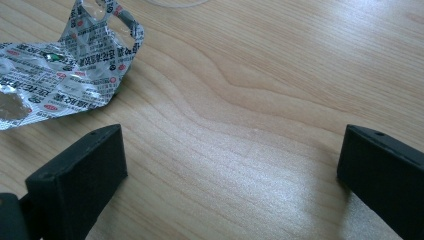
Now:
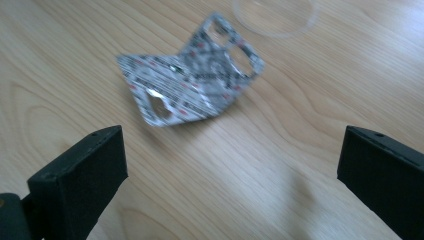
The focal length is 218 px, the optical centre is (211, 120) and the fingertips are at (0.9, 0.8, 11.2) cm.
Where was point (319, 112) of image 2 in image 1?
[232, 83]
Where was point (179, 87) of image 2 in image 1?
[52, 78]
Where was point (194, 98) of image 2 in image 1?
[74, 89]
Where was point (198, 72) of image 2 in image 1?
[81, 57]
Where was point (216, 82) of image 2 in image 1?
[100, 65]
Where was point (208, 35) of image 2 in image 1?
[84, 9]
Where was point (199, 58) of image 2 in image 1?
[80, 39]
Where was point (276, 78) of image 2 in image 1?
[182, 52]
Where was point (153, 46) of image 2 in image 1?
[32, 35]
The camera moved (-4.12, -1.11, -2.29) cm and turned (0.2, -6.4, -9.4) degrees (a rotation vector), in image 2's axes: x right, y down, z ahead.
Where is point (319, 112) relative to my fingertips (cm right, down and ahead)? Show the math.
Same point in image 1: (232, 83)
Lens distortion: small
Corrected for the turn = (232, 83) rotated by (-0.2, 6.4, 9.4) degrees = (263, 89)
Disparity in x = 263 - 319 = -56 px
Pixels from centre = 263 - 211 = 52 px
Depth = (focal length * move right - pixels from centre * move ahead) / disparity = (218 * (-4.12) - 52 * (-2.29)) / (-56) = (-898.16 - (-119.08)) / (-56) = -779.08 / (-56) = 13.9 cm
Right of the camera = (x - centre x) * depth / focal length = (319 - 211) * 13.9 / 218 = 6.9 cm
Down from the camera = (y - centre y) * depth / focal length = (112 - 120) * 13.9 / 218 = -0.5 cm
From the fingertips = (right, down, depth) - fingertips = (6.9, -0.5, 13.9) - (0.9, 0.8, 11.2) = (6.0, -1.3, 2.7) cm
Between the fingers? no
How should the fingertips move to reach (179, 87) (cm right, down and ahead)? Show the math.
Same point in image 1: (52, 78)
Lens distortion: small
Corrected for the turn = (52, 78) rotated by (-0.2, 6.4, 9.4) degrees = (95, 60)
Disparity in x = 95 - 179 = -84 px
Pixels from centre = 95 - 211 = -116 px
Depth = (focal length * move right - pixels from centre * move ahead) / disparity = (218 * (-4.12) - (-116) * (-2.29)) / (-84) = (-898.16 - 265.64) / (-84) = -1163.8 / (-84) = 13.9 cm
Right of the camera = (x - centre x) * depth / focal length = (179 - 211) * 13.9 / 218 = -2.0 cm
Down from the camera = (y - centre y) * depth / focal length = (87 - 120) * 13.9 / 218 = -2.1 cm
From the fingertips = (right, down, depth) - fingertips = (-2.0, -2.1, 13.9) - (0.9, 0.8, 11.2) = (-2.9, -2.9, 2.7) cm
Between the fingers? no
